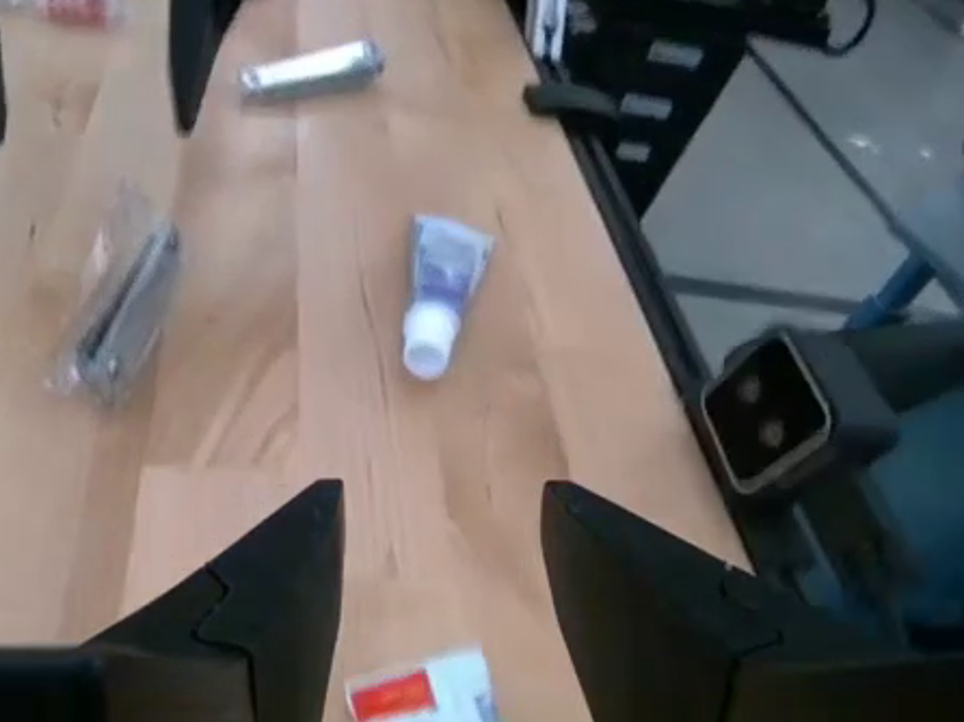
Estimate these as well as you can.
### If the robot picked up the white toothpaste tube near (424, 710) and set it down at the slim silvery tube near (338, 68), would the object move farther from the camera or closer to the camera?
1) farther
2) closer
1) farther

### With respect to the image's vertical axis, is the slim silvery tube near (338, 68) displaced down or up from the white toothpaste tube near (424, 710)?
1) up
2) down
1) up

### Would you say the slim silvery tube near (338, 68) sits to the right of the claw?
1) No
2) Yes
1) No

